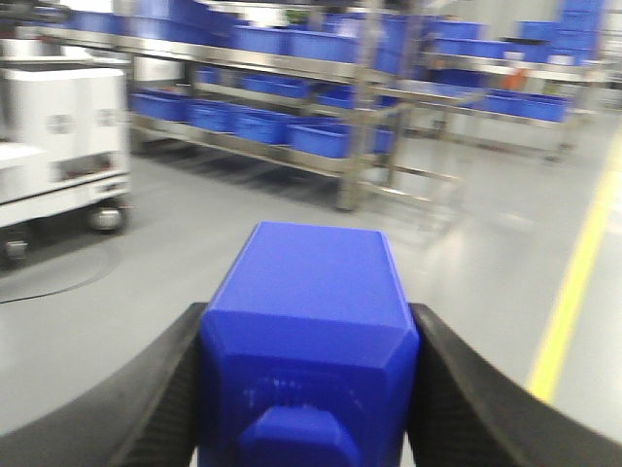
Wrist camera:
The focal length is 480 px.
Need depth of pixel (x=3, y=71) from the camera. Reply in plain English.
Answer: The camera depth at pixel (x=3, y=71) is 6.6 feet.
Camera distance of pixel (x=480, y=316)? Reply in plain English.
Answer: The distance from the camera to pixel (x=480, y=316) comes out to 6.7 feet.
Depth reading at pixel (x=4, y=217)? Reply in plain English.
Answer: The range from the camera to pixel (x=4, y=217) is 6.8 feet.
